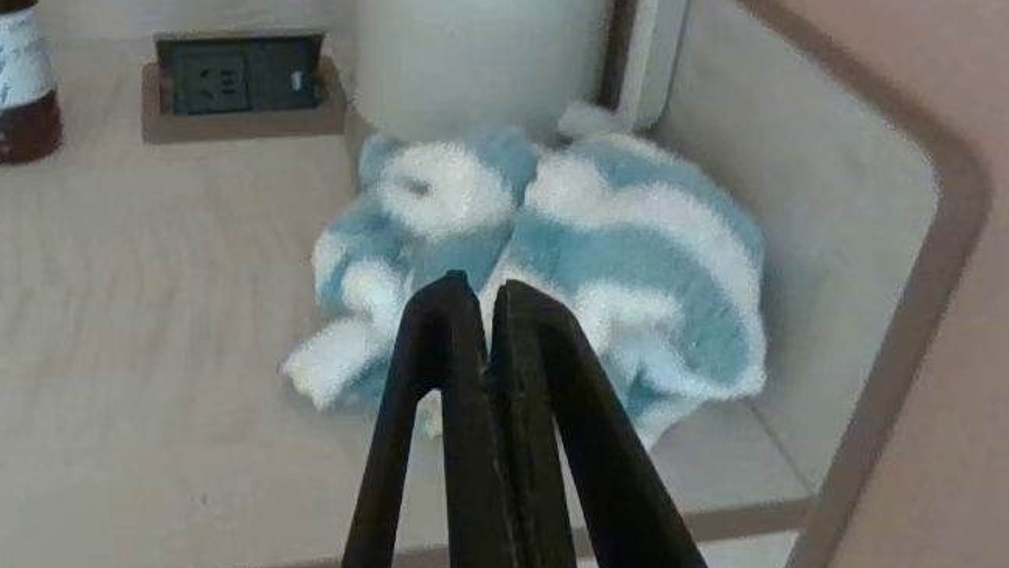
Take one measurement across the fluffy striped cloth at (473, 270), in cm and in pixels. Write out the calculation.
Real size ≈ 19.9 cm
Endpoints: (314, 253), (758, 303)
Size in pixels = √((758 − 314)² + (303 − 253)²) = 447 px
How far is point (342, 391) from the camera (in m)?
0.43
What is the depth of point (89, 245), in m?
0.54
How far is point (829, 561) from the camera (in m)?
0.44
